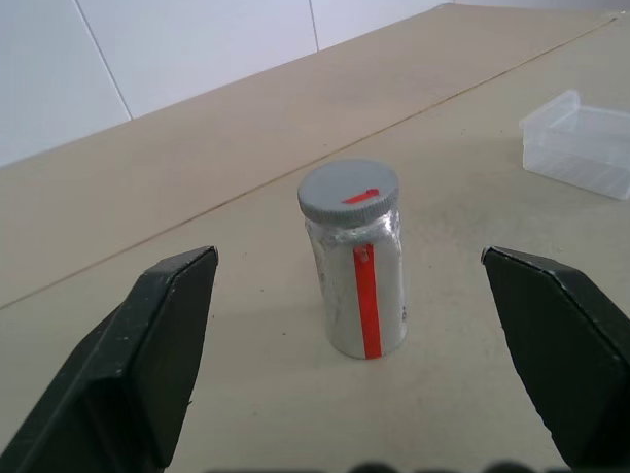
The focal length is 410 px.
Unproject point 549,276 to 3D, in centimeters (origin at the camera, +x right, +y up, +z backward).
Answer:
(4.5, -0.8, -7.6)

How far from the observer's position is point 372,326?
22.3cm

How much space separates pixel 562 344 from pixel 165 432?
0.234 feet

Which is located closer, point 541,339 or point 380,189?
point 541,339

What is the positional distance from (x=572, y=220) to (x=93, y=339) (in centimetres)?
32.7

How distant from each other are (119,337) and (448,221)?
0.956 feet

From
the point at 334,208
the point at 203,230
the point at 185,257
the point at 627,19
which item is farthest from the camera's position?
the point at 627,19

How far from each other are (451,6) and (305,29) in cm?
34.8

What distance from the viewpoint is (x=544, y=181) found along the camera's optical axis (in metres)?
0.338

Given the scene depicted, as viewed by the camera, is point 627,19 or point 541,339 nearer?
point 541,339

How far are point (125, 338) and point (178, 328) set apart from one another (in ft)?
0.040

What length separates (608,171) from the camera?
1.006 ft

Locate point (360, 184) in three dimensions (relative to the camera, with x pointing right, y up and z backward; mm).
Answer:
(23, 25, -199)

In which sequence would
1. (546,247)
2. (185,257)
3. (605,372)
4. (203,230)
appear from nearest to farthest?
(605,372) < (185,257) < (546,247) < (203,230)

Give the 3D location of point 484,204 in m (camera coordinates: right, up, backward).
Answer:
(0.138, 0.026, -0.327)

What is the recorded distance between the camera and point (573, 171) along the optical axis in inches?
12.72

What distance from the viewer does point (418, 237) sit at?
30.9cm

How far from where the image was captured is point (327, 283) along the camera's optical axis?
0.217 metres

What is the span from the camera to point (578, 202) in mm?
311

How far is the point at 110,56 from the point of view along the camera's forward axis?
0.664 metres

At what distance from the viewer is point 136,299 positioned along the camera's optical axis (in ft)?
0.229

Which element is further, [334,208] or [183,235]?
[183,235]
